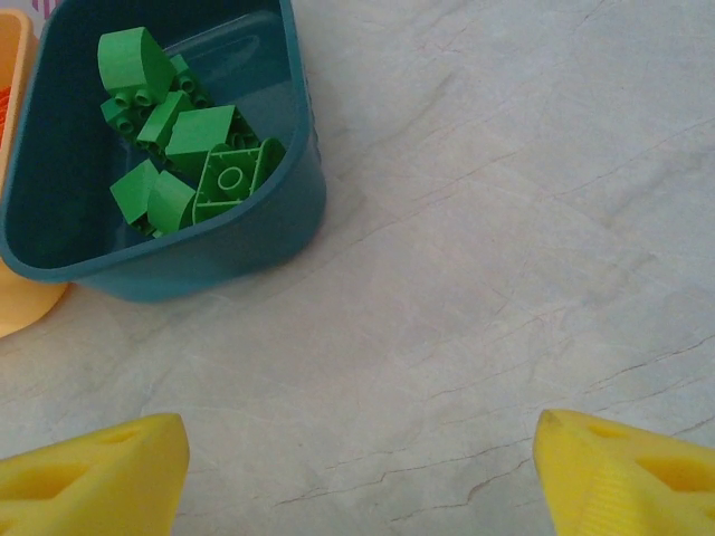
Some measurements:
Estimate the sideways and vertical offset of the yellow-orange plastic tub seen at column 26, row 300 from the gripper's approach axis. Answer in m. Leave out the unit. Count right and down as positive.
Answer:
[-0.187, 0.052]
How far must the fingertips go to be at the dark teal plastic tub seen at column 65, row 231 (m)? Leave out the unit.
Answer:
0.226
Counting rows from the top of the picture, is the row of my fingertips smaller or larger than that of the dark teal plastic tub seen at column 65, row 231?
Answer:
larger
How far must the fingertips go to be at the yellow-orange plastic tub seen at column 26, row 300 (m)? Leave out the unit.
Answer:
0.242
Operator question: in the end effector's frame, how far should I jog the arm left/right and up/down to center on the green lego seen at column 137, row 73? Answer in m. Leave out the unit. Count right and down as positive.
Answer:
[-0.128, -0.063]
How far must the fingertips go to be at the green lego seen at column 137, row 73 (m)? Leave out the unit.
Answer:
0.254
